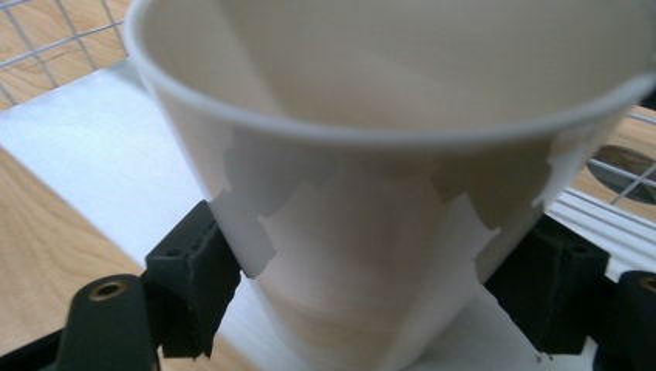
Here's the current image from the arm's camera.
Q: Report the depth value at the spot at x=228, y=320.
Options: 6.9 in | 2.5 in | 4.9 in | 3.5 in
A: 4.9 in
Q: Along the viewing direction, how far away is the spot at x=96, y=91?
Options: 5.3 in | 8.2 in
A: 8.2 in
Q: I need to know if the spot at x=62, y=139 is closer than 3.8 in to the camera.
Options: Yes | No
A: No
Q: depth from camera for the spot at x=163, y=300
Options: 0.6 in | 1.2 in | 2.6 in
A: 2.6 in
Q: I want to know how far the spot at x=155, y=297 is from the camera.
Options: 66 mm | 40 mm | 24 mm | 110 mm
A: 66 mm
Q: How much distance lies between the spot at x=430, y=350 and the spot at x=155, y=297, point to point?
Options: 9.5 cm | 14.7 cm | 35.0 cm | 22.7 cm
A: 9.5 cm
